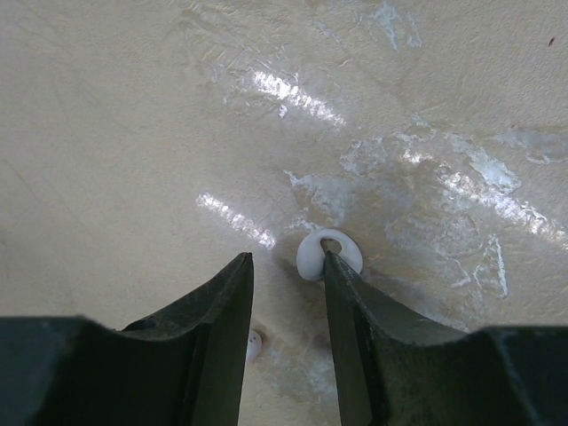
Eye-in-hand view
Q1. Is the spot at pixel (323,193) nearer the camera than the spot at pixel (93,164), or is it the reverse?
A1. the spot at pixel (323,193)

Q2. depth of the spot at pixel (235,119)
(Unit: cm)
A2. 16.8 cm

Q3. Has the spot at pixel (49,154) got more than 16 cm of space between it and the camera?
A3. yes

